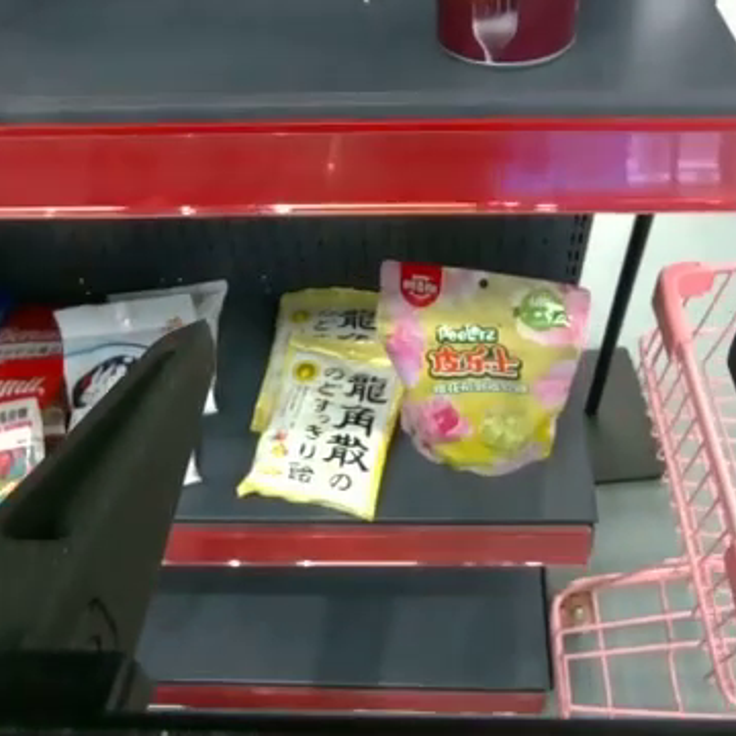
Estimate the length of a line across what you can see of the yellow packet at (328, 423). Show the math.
Actual size: about 11.8 cm
Endpoints: (274, 411), (390, 438)
Size in the image = sqrt((390 - 274)^2 + (438 - 411)^2) = 119 px
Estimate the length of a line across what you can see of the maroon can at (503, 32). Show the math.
Actual size: about 6.0 cm
Endpoints: (440, 32), (575, 32)
Size in the image = 575 - 440 = 135 px
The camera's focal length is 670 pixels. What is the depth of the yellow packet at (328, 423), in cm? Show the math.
Depth = focal length * actual size / size in the image = 670 * 11.8 / 119 = 66.4 cm
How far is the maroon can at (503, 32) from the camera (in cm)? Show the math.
Depth = focal length * actual size / size in the image = 670 * 6.0 / 135 = 29.8 cm
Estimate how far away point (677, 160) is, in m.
0.29
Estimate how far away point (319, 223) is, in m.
0.72
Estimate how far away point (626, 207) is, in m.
0.29
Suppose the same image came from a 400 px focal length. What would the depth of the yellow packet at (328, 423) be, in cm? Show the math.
Depth = focal length * actual size / size in the image = 400 * 11.8 / 119 = 39.7 cm
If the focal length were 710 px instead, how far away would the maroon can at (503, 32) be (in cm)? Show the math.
Depth = focal length * actual size / size in the image = 710 * 6.0 / 135 = 31.6 cm
